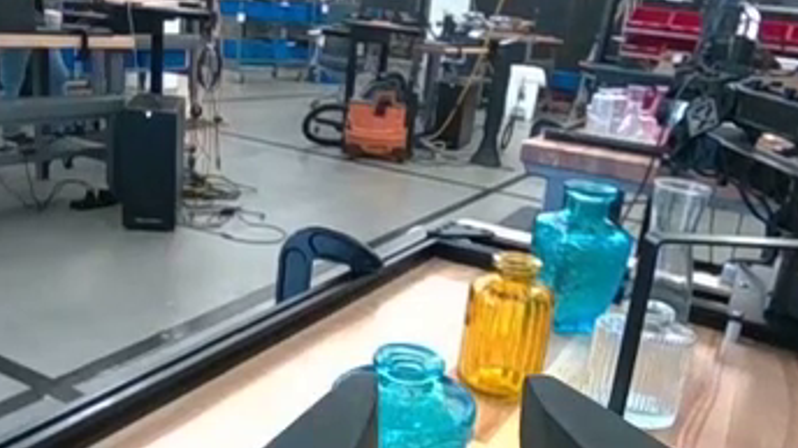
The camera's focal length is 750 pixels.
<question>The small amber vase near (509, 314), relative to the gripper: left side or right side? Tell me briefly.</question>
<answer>Going by the photo, right.</answer>
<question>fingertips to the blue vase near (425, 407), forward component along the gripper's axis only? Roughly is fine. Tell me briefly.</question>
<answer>The blue vase near (425, 407): 202 mm.</answer>
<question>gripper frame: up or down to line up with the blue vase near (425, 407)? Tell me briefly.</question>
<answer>Shift down.</answer>
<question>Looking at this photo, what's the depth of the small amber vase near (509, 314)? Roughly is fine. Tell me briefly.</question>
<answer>I'd estimate 518 mm.</answer>
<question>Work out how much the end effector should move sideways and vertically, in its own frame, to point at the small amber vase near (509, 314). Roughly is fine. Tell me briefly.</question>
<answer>The gripper should go 69 mm right and 145 mm down.</answer>
